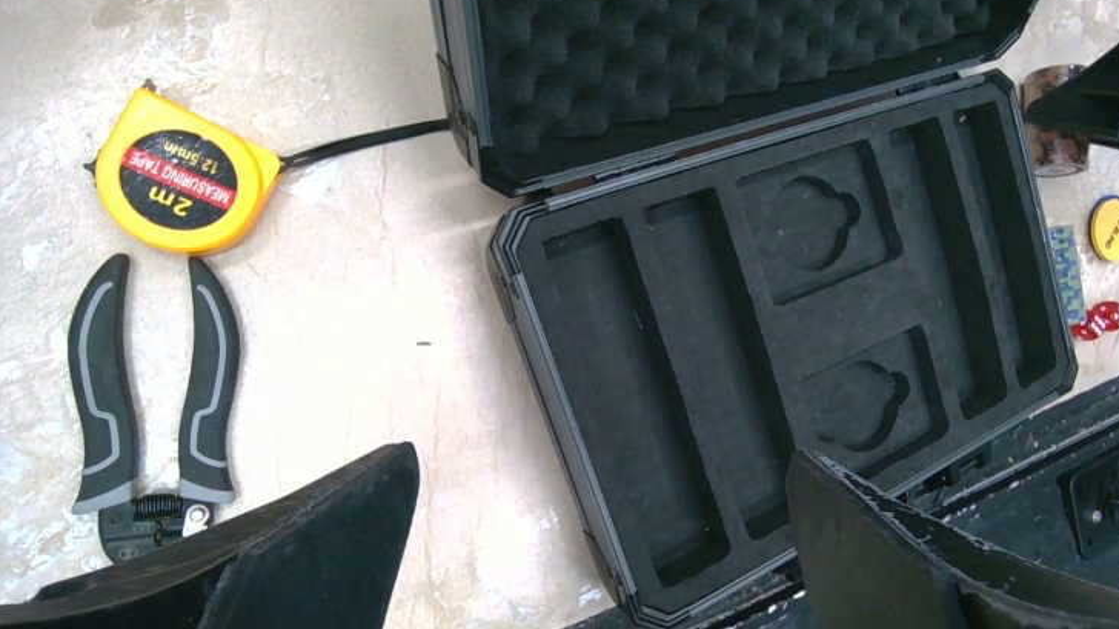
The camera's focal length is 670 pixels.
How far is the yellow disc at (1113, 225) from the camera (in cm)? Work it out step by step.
Actual span ≈ 4.9 cm
Opposite edges: (1113, 197), (1113, 260)
Span in the image = 260 - 197 = 63 px
Distance from the camera = focal length * actual span / span in the image = 670 * 4.9 / 63 = 52.1 cm
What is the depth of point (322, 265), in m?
0.304
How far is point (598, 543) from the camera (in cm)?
32.4
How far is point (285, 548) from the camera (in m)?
0.090
